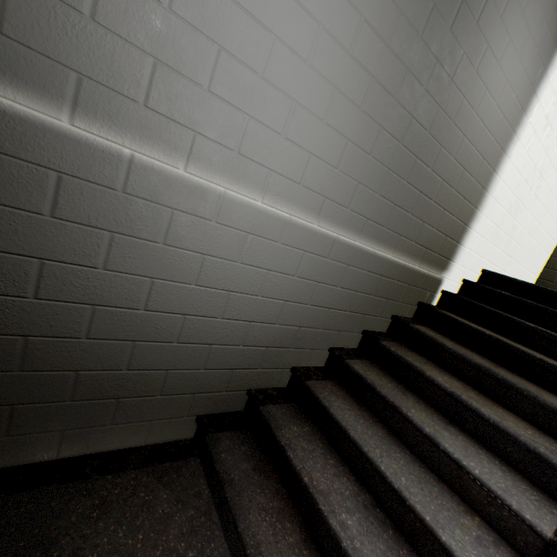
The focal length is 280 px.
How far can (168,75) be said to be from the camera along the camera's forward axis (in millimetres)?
1055

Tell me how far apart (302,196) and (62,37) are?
1096 millimetres

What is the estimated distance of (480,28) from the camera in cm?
176

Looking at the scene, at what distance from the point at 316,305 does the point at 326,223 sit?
1.84 ft

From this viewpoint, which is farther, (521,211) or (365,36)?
(521,211)

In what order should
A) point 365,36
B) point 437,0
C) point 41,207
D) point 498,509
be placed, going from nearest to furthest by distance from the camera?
1. point 41,207
2. point 498,509
3. point 365,36
4. point 437,0

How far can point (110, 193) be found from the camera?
110 cm

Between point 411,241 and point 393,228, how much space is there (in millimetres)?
271

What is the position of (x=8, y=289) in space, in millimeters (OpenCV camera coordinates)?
(-1011, 41, 1042)

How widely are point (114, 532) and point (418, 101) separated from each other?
8.94 ft

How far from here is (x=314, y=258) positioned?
175 cm

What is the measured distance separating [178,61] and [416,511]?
2079 millimetres

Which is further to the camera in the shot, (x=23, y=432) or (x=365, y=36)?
(x=365, y=36)

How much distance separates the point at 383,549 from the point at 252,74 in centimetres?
208

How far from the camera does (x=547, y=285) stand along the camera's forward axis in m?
3.91

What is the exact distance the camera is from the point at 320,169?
154 centimetres

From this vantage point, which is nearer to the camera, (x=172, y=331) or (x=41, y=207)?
(x=41, y=207)

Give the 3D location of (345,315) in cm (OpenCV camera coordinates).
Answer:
(50, 28, 211)

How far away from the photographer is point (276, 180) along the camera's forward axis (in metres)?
1.43

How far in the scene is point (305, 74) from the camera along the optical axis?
131 cm

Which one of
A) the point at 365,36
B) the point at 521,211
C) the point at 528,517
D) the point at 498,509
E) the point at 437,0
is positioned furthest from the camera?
the point at 521,211

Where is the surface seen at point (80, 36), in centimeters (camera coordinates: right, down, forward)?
(-64, -79, 90)

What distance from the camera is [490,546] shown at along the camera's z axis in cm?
115
